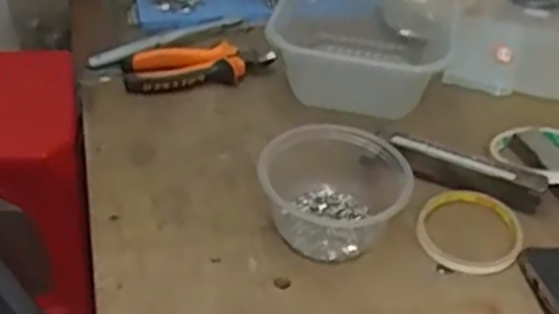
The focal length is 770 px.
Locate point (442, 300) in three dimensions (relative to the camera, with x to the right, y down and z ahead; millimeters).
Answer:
(120, 105, 568)

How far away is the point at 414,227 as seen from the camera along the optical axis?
61.5 centimetres

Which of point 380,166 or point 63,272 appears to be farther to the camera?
point 63,272

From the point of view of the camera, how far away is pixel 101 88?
741 mm

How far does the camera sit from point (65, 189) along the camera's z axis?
3.525 feet

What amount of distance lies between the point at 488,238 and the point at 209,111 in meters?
0.279

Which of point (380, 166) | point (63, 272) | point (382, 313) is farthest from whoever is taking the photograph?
point (63, 272)

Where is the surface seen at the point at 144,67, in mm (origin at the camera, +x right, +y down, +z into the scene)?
(-132, -87, 745)

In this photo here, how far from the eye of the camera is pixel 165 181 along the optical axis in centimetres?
62.8

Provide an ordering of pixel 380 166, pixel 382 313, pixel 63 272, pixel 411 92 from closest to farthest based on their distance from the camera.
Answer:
1. pixel 382 313
2. pixel 380 166
3. pixel 411 92
4. pixel 63 272

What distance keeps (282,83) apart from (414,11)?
185 mm

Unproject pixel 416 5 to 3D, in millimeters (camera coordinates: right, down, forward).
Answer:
(143, -159, 815)

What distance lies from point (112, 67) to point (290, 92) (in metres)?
0.177

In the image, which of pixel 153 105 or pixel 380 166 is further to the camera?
pixel 153 105

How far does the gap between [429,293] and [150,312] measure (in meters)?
0.205

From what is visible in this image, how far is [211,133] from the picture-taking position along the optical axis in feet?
2.297

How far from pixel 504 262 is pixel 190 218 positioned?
0.806ft

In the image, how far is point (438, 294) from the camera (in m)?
0.572

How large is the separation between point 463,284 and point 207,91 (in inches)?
11.99

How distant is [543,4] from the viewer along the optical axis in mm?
906

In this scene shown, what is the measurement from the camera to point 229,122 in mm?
718

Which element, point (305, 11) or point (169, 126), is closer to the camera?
point (169, 126)

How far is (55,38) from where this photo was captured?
1579 millimetres
